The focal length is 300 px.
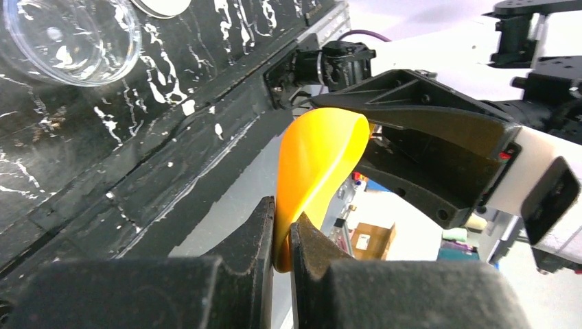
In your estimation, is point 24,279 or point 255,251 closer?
point 255,251

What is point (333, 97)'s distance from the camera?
219 mm

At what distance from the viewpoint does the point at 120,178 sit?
0.316m

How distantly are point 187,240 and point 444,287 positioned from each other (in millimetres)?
403

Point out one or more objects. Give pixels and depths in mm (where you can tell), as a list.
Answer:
- clear round dish [68, 34]
- orange scoop [316, 161]: 135 mm

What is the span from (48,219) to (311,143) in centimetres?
26.3

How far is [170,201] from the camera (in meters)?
0.368

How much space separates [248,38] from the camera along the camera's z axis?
449 mm

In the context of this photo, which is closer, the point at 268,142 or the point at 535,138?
the point at 535,138

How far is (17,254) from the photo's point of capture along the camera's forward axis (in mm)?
250

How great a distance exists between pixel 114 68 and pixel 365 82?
24.1 cm

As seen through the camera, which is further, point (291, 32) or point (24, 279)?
point (291, 32)

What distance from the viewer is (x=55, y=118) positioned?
254 mm

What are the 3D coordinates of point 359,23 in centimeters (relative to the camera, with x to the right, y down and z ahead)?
(18.5, -36.2, 74.1)

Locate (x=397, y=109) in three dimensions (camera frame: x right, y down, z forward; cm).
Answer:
(7.4, -3.9, 19.6)

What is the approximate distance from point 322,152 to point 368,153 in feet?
0.359

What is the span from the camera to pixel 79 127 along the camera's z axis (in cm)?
27.1

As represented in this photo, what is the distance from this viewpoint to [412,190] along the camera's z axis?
0.214m
